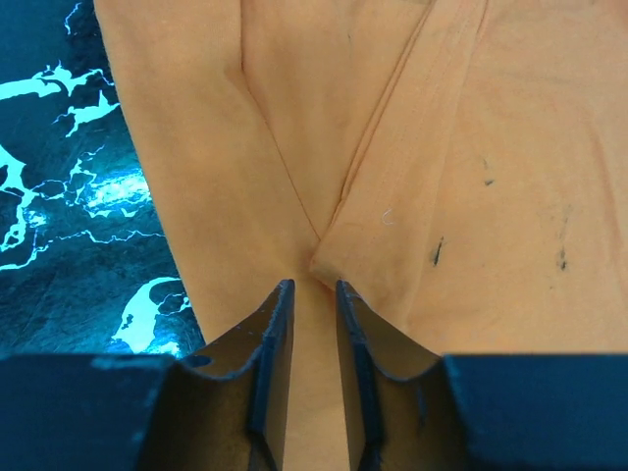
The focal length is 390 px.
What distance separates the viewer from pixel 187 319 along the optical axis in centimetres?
16.1

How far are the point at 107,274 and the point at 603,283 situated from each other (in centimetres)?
26.1

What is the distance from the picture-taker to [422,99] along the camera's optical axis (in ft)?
0.602

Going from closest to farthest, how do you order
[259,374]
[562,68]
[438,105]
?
1. [259,374]
2. [438,105]
3. [562,68]

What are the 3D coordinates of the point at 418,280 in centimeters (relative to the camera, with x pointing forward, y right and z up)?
(18.3, 4.8, -1.9)

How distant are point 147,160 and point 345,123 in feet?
0.285

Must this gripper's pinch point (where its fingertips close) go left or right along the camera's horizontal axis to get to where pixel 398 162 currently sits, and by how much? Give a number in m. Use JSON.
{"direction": "right", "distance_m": 0.040}

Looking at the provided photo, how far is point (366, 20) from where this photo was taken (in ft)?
0.594

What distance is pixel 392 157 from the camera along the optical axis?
0.179 meters

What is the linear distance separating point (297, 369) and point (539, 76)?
202 mm

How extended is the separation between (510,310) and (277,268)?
12.9 cm

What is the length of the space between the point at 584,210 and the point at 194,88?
0.711ft

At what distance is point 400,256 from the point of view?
0.179 meters

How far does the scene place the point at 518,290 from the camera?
205 millimetres

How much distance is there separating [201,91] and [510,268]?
0.175 metres

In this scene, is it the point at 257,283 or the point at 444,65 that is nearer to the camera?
the point at 257,283

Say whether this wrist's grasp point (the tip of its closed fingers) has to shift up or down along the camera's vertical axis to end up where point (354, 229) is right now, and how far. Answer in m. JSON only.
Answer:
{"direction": "up", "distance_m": 0.024}

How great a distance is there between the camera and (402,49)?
186mm

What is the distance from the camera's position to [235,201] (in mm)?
161

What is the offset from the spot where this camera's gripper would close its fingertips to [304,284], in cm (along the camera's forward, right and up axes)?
(2.1, -0.4, 0.0)

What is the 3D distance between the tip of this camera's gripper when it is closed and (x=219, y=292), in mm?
42

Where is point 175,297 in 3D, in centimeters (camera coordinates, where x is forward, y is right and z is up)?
(15.9, -5.9, -2.4)

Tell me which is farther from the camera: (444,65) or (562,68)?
(562,68)

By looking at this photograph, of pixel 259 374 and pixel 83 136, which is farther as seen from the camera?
pixel 83 136

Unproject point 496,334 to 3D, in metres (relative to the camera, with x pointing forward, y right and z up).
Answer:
(0.202, 0.094, -0.050)

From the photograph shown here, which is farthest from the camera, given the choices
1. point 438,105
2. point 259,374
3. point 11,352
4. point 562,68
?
point 562,68

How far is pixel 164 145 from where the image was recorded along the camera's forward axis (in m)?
0.154
